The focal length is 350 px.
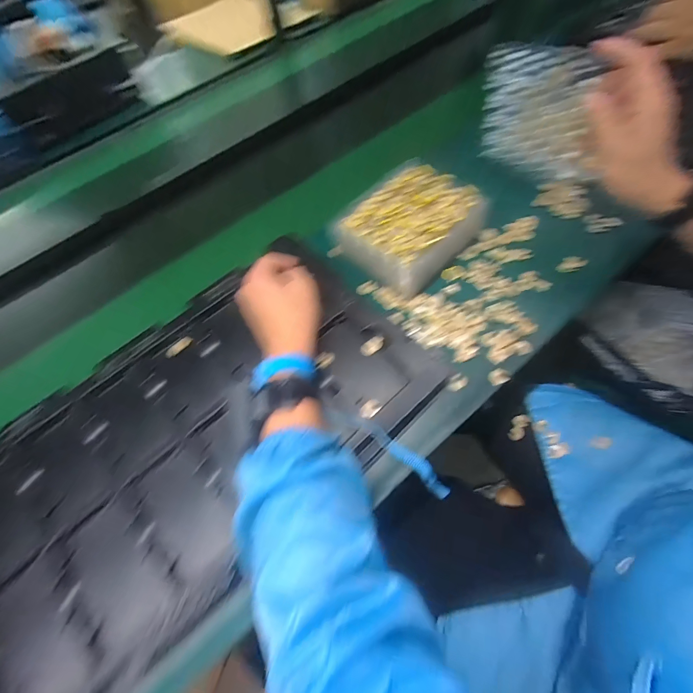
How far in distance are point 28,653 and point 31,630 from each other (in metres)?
0.017

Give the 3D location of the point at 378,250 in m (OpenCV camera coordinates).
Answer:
(0.042, -0.124, 0.450)

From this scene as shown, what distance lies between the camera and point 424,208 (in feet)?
1.527

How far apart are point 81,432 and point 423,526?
0.481 m

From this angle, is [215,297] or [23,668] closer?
[23,668]

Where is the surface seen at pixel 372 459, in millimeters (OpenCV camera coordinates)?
(28, 120, 372)

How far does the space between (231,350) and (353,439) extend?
197 mm

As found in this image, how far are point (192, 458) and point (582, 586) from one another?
443 mm

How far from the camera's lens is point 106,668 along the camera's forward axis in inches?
12.19

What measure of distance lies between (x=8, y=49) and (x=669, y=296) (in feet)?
4.422

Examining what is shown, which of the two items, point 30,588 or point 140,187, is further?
point 140,187

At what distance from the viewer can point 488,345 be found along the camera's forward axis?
16.82 inches

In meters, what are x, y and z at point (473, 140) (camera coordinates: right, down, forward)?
(0.205, -0.333, 0.562)

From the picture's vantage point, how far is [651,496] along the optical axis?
1.301 ft

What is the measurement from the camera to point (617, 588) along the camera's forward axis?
293 millimetres

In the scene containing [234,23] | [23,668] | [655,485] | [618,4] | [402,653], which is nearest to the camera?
[402,653]

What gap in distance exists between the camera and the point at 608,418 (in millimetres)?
501

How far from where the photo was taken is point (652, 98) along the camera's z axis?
35.0 centimetres

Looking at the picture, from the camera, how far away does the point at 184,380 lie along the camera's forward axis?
442 mm

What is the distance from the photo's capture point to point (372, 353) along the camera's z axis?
17.43 inches

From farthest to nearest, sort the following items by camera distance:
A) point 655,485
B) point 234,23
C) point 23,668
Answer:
point 234,23 → point 655,485 → point 23,668

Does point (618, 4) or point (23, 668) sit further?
point (618, 4)

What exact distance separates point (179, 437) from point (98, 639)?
7.45 inches
